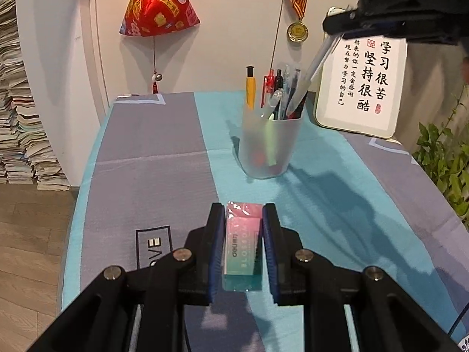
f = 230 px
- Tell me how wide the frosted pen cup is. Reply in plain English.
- The true width of the frosted pen cup is 6.8 centimeters.
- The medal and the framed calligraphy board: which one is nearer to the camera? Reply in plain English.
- For the medal versus the framed calligraphy board, closer to the camera is the framed calligraphy board.
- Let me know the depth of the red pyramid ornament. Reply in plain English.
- The red pyramid ornament appears at a camera distance of 37.5 centimeters.
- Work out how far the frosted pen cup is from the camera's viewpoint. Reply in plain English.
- The frosted pen cup has a depth from the camera of 27.5 centimeters.
